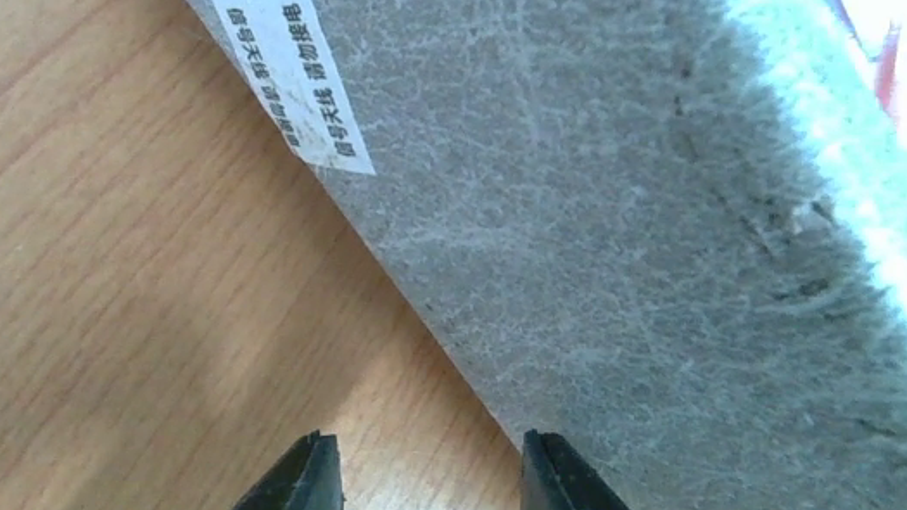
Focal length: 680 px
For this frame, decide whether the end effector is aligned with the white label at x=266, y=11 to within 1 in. nope
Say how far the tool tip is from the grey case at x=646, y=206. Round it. 5 cm
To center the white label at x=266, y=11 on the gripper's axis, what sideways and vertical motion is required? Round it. left: 2 cm; up: 6 cm
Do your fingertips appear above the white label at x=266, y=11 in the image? nope
